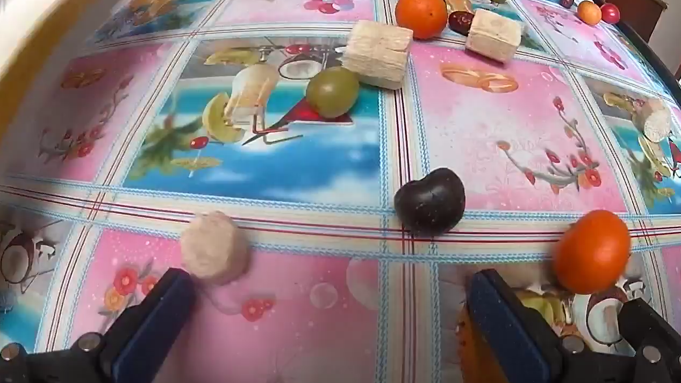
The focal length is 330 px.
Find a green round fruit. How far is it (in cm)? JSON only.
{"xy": [332, 92], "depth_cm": 14.9}
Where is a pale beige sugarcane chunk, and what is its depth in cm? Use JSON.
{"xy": [216, 246], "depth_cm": 10.4}
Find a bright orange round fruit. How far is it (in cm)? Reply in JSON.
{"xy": [591, 250], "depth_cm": 9.2}
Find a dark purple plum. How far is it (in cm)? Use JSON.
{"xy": [429, 201], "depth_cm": 11.5}
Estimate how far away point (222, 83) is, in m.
0.181
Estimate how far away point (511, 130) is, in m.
0.159
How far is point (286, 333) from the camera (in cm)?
10.3
